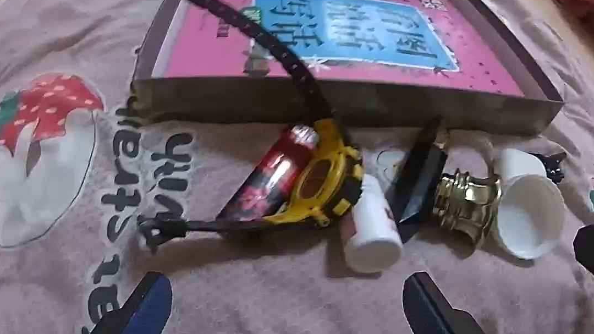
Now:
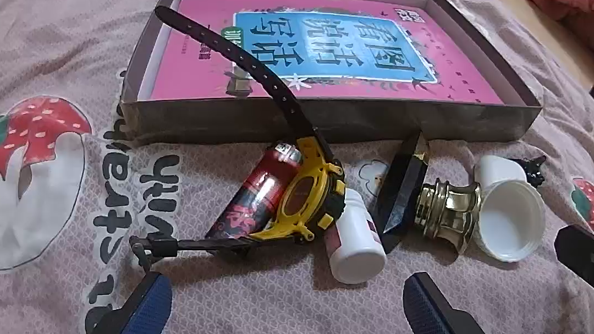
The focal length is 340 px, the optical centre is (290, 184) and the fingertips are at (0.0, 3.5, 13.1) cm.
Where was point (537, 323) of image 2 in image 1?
[550, 323]
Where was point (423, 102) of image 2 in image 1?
[444, 90]
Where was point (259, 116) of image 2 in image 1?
[276, 97]
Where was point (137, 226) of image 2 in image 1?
[146, 205]
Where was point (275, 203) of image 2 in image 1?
[289, 186]
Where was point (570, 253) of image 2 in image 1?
[587, 254]
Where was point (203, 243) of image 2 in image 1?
[214, 225]
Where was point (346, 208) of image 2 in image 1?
[363, 195]
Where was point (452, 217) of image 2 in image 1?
[471, 209]
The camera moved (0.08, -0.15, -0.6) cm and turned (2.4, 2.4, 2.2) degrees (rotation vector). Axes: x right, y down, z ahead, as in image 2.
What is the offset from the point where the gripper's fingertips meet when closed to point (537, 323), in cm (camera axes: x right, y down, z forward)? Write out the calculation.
In image 1: (550, 323)
Lens distortion: too large to triangulate
Depth by eye ≈ 16.0 cm
Right of the camera ≈ 15.7 cm
Down from the camera ≈ 8.8 cm
Offset = (right, down, depth) − fingertips = (15.7, 8.8, 16.0) − (0.0, 3.5, 13.1) = (15.7, 5.3, 2.9) cm
Between the fingers? no
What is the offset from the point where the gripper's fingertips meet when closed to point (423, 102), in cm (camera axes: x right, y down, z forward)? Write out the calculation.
In image 1: (444, 90)
Lens distortion: too large to triangulate
Depth by eye ≈ 19.6 cm
Right of the camera ≈ 8.3 cm
Down from the camera ≈ -5.1 cm
Offset = (right, down, depth) − fingertips = (8.3, -5.1, 19.6) − (0.0, 3.5, 13.1) = (8.3, -8.6, 6.5) cm
Between the fingers? no
